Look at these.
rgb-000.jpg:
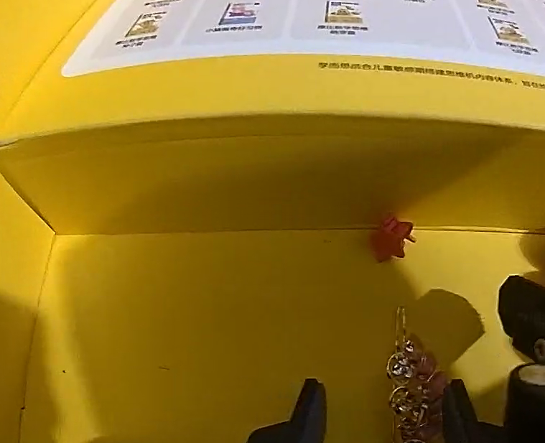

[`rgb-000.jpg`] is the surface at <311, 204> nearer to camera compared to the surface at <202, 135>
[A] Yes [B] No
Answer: [B]
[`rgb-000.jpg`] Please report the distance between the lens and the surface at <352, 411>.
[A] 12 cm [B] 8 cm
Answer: [A]
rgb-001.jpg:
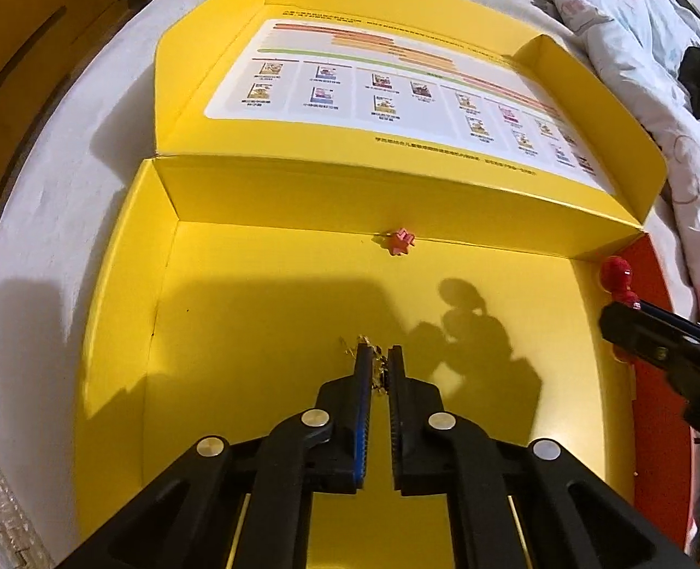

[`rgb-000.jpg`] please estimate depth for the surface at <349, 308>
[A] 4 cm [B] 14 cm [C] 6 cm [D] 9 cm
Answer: [B]
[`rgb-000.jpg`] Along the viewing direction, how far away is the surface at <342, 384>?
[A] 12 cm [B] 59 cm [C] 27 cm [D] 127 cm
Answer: [A]
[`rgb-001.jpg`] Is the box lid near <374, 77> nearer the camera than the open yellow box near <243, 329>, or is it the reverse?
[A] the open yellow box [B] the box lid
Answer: [A]
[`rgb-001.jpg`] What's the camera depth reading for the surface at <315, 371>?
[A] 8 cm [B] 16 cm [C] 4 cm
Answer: [B]
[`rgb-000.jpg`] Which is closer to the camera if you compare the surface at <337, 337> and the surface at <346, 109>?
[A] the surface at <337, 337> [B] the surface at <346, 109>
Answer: [B]
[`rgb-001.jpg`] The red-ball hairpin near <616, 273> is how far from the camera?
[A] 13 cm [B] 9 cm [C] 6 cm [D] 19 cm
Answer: [A]
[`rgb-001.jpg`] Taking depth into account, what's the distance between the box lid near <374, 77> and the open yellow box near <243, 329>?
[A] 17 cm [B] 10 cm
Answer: [A]
